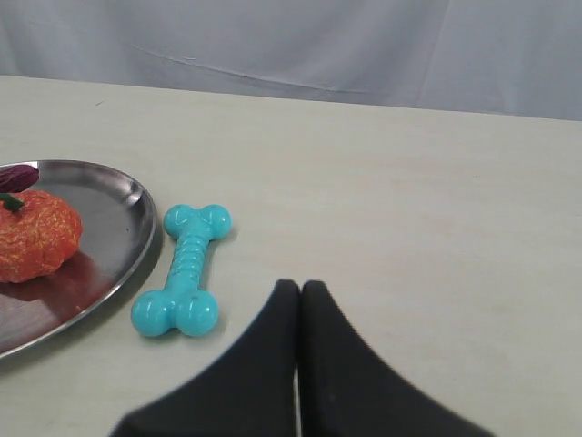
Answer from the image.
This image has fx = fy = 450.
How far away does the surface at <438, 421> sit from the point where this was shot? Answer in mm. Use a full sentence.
Looking through the camera, the surface at <438, 421> is about 59 mm away.
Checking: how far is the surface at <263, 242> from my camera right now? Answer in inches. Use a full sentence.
Relative to the camera, the surface at <263, 242> sits at a depth of 16.0 in.
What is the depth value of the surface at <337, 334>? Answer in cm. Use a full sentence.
The depth of the surface at <337, 334> is 8.8 cm.
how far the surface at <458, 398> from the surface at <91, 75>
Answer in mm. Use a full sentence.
The surface at <91, 75> lies at a distance from the surface at <458, 398> of about 1081 mm.
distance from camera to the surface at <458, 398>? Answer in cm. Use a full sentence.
The z-distance from the camera to the surface at <458, 398> is 28.8 cm.
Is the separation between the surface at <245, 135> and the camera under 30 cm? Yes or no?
no
